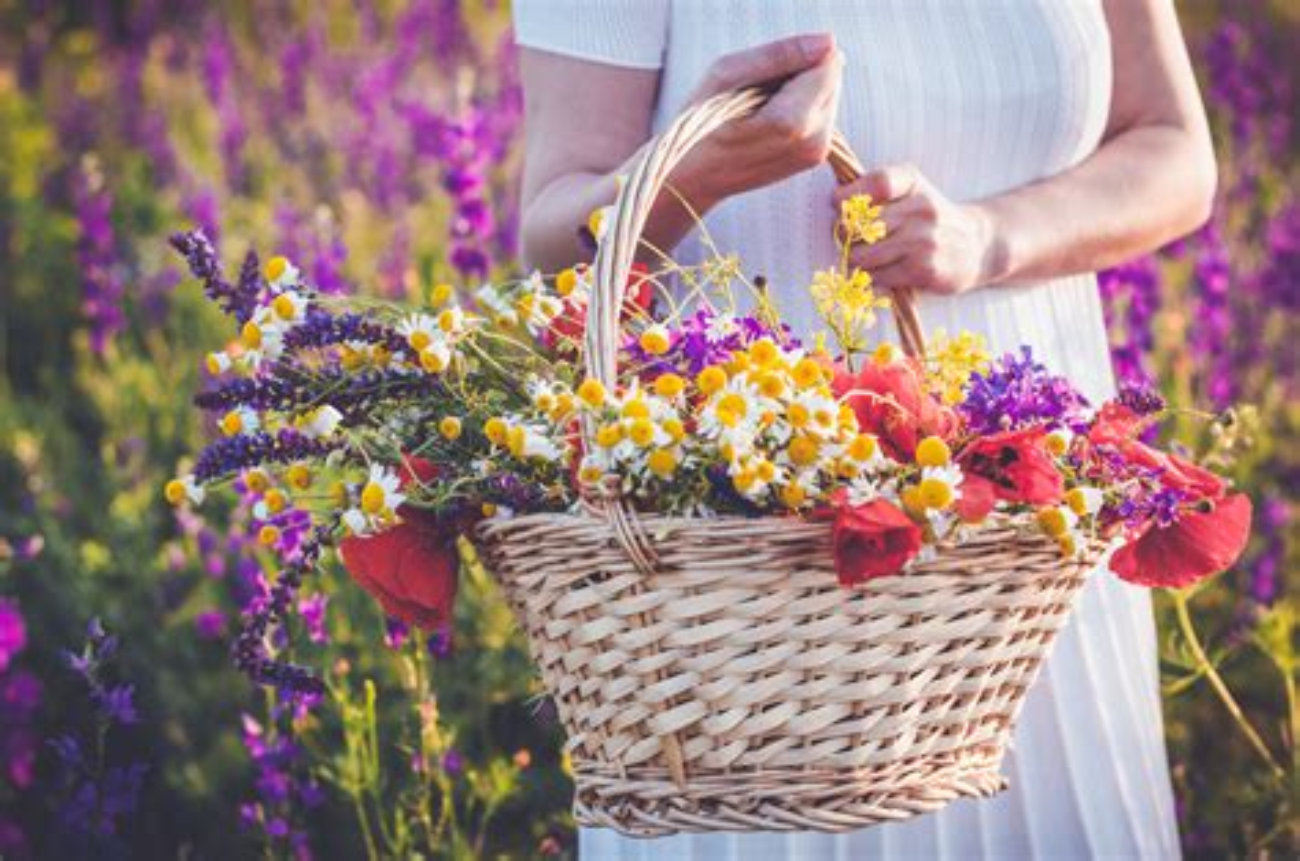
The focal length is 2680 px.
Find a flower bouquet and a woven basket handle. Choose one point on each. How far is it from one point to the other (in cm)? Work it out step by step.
Flower bouquet: pixel (703, 514), depth ≈ 159.3 cm
Woven basket handle: pixel (640, 212), depth ≈ 162.9 cm
Difference in the image plane ≈ 18.6 cm
Depth difference = 162.9 - 159.3 = 3.6 cm
Straight-line distance = √(difference in the image plane² + depth difference²) = √(18.6² + 3.6²) = 18.9 cm
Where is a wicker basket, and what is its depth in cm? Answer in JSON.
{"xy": [769, 634], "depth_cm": 158.1}
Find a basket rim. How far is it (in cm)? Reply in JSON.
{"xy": [791, 527], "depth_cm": 155.4}
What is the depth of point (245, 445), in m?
1.683
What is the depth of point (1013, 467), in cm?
159.0
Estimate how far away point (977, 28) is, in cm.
202.5
